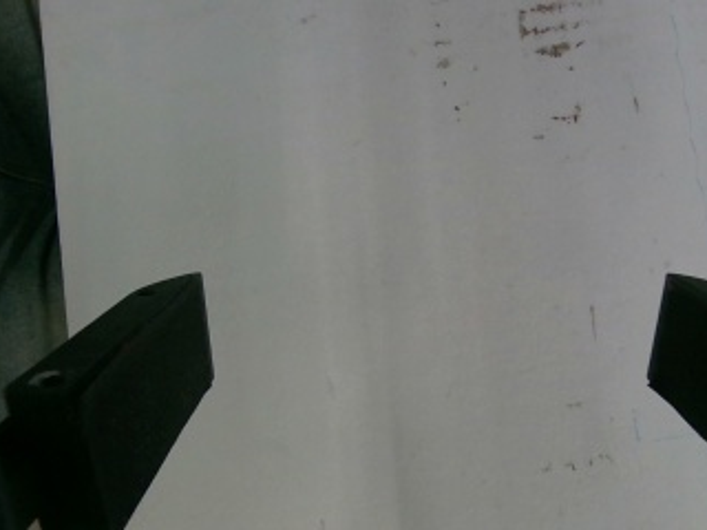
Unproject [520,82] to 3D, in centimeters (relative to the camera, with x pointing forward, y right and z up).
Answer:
(22.3, 7.9, 8.7)

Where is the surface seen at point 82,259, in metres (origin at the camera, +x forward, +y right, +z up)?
(0.223, -0.121, 0.002)

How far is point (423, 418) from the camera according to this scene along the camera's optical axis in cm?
21.5

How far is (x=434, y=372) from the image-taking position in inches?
8.52

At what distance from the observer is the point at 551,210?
0.718 ft

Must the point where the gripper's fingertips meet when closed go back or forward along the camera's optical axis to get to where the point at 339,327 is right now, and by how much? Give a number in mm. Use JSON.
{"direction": "forward", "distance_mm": 107}

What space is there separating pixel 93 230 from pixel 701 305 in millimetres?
230

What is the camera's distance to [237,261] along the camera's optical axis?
0.727 ft

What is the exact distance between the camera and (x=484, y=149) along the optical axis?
0.726ft

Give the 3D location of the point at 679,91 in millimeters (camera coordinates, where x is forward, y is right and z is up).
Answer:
(221, 158, 84)

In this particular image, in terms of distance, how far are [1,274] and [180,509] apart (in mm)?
212

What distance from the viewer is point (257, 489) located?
216 mm

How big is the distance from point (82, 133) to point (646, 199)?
0.865 ft

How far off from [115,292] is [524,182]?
193mm

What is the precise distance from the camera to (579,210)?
21.9 centimetres

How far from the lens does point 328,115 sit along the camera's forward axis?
0.224m

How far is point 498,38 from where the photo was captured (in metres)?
0.224

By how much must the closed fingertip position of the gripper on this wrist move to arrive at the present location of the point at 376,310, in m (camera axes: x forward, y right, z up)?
(0.107, -0.006, -0.014)

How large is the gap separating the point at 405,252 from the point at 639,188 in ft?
0.381

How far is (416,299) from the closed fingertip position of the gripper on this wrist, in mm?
108

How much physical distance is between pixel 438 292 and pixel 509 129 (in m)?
0.084

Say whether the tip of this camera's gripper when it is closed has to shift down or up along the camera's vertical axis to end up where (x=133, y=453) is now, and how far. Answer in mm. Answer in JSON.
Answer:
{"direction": "down", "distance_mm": 21}
